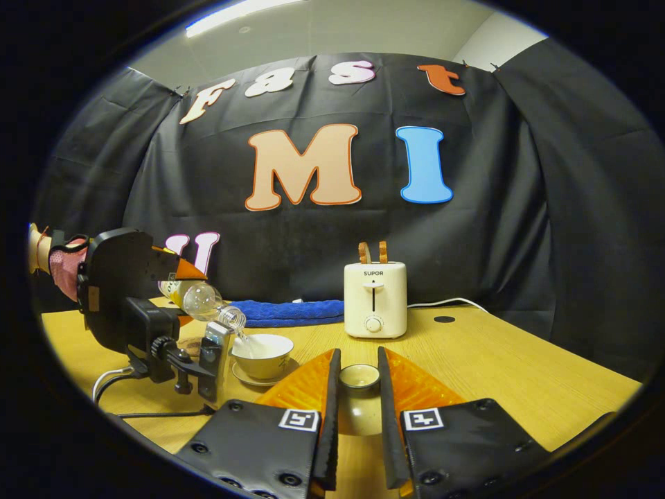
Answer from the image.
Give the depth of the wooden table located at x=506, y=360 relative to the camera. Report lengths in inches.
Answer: Approximately 8.3 inches.
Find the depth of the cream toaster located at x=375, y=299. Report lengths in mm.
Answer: Roughly 408 millimetres from the viewpoint.
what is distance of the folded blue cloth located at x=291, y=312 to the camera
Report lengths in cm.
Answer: 53.4 centimetres, roughly.
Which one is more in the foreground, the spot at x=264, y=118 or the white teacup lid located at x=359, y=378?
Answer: Closer: the white teacup lid located at x=359, y=378
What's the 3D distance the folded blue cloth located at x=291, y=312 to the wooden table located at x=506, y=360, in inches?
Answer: Somewhere around 18.9 inches.
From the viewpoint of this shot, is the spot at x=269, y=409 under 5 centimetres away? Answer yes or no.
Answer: No
